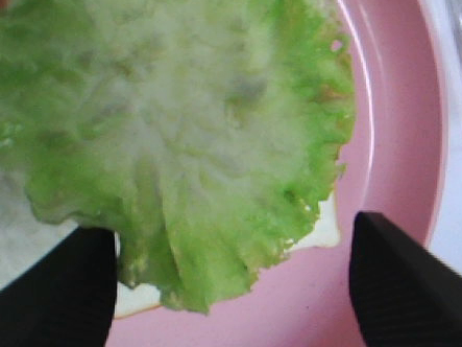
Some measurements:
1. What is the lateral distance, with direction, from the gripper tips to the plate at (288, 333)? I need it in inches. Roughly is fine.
1 in right.
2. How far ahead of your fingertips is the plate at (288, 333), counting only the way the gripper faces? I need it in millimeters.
54 mm.
